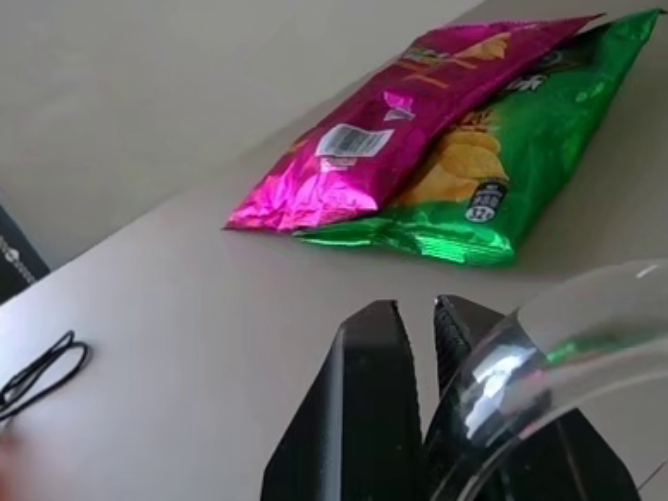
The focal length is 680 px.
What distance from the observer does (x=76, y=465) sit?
0.292 metres

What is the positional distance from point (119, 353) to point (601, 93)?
276mm

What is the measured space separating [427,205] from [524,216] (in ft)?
0.144

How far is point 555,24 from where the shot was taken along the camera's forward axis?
1.219ft

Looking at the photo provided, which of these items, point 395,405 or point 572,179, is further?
point 572,179

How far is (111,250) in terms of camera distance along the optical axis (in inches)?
18.38

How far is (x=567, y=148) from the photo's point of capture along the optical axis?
313 mm

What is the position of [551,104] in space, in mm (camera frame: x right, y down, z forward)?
(104, -70, 324)

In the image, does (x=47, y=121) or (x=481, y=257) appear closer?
(x=481, y=257)

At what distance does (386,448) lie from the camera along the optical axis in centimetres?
6.2

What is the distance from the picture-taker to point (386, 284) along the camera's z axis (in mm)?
312

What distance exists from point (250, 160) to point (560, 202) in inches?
10.15

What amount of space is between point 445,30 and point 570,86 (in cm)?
15.7

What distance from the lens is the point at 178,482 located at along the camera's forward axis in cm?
25.8

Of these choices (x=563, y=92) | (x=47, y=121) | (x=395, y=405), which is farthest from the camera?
(x=47, y=121)

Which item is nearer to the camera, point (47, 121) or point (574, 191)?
point (574, 191)

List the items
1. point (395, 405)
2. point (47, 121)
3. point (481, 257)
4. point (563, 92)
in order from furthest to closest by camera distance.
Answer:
point (47, 121)
point (563, 92)
point (481, 257)
point (395, 405)

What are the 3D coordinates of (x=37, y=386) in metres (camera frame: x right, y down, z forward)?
(-0.157, 0.072, 0.359)

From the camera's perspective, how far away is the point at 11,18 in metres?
0.558

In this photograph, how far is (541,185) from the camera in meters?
0.295

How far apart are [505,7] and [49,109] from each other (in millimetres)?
390

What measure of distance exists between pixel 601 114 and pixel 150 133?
1.365 feet

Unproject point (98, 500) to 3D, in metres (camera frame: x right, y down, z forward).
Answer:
(-0.093, 0.099, 0.268)
